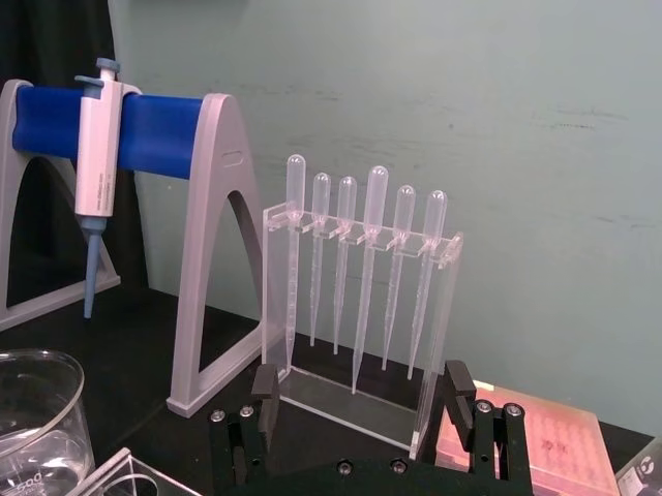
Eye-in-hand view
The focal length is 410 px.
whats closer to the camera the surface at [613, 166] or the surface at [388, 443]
The surface at [388, 443]
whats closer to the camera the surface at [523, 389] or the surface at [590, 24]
The surface at [590, 24]
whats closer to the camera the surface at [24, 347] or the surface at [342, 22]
The surface at [24, 347]
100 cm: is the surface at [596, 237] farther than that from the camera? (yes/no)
No
